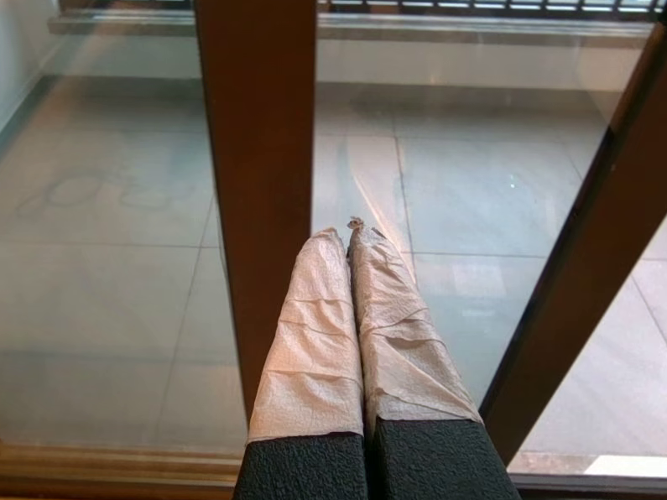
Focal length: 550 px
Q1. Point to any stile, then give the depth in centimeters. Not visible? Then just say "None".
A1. x=258, y=178, 31.8 cm

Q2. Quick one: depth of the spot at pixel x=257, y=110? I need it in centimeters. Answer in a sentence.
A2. It's about 28.8 cm away.

